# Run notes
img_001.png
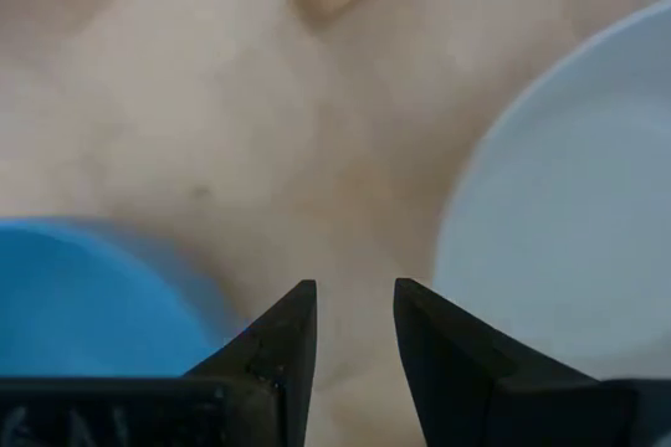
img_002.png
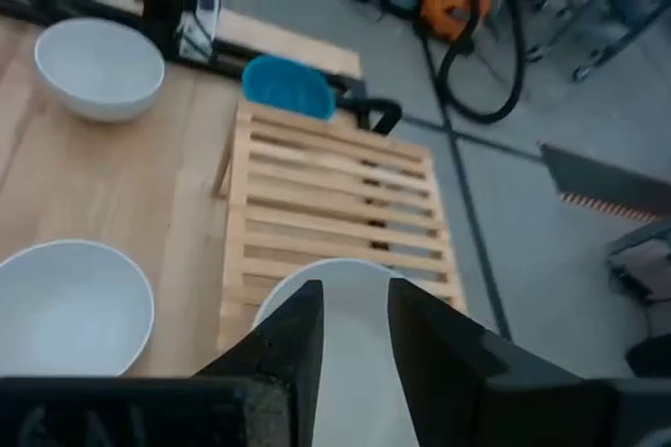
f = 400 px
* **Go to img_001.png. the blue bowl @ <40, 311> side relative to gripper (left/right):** Left
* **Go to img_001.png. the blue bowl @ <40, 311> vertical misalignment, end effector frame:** Down 57 millimeters
